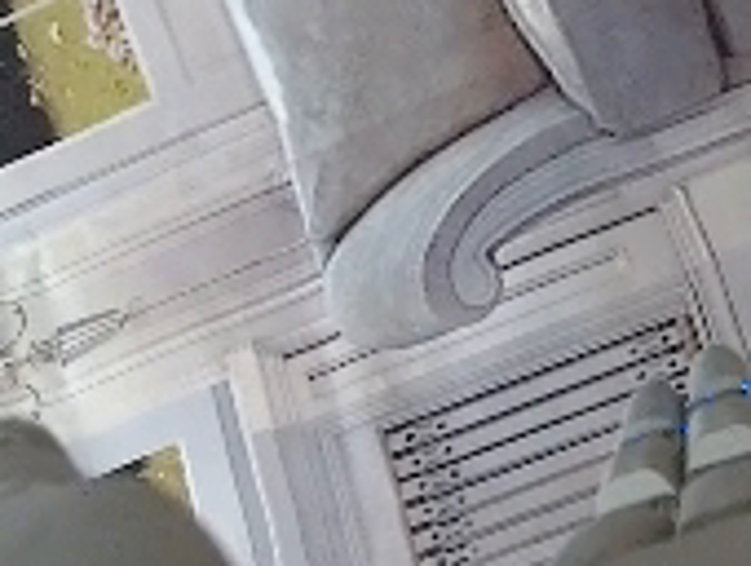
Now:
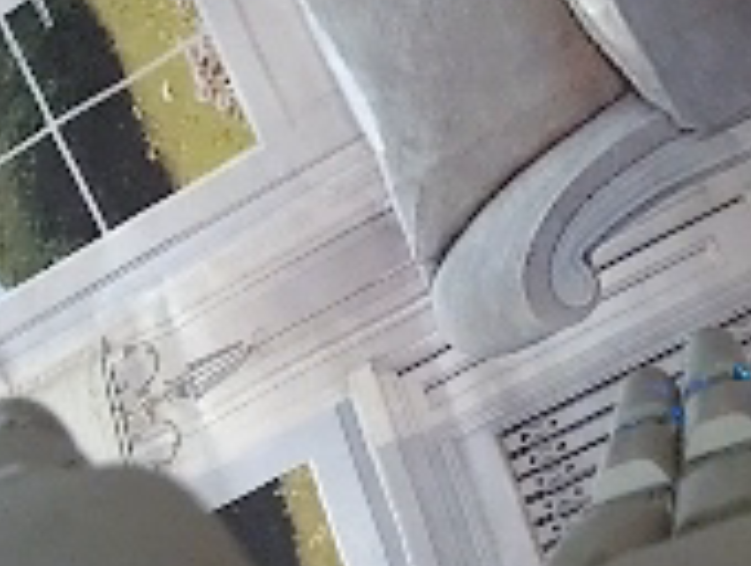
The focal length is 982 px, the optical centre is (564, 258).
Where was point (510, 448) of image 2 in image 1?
[393, 448]
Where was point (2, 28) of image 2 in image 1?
out of view
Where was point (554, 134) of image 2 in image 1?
[467, 122]
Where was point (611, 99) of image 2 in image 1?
[531, 91]
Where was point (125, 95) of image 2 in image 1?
[10, 31]
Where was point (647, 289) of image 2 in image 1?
[550, 294]
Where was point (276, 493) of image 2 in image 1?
[141, 473]
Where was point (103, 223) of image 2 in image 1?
out of view
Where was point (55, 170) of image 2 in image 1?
out of view
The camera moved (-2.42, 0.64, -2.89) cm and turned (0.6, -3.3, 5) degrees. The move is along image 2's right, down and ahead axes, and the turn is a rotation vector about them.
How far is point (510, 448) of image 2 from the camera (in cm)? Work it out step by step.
In image 1: (393, 448)
Lens distortion: small, but non-square pixels can throw off triangulation
Depth by eye ≈ 59.9 cm
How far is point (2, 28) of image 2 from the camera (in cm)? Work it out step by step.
In image 1: out of view, so can't triangulate
Depth by eye ≈ 67.5 cm
